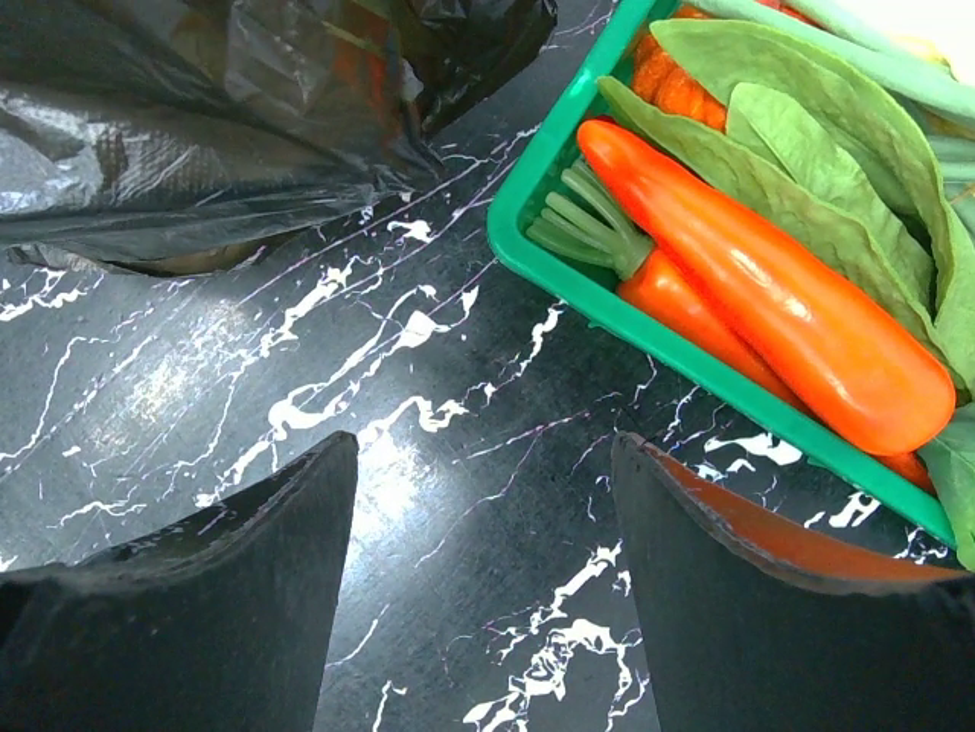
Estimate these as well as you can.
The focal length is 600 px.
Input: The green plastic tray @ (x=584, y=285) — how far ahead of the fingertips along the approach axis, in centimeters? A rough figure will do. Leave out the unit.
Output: 9
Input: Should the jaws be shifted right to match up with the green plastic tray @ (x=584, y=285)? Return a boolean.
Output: true
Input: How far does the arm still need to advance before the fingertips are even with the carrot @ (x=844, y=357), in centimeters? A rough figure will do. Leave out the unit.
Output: 6
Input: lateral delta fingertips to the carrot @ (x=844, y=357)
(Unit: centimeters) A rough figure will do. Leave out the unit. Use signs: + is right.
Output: 13
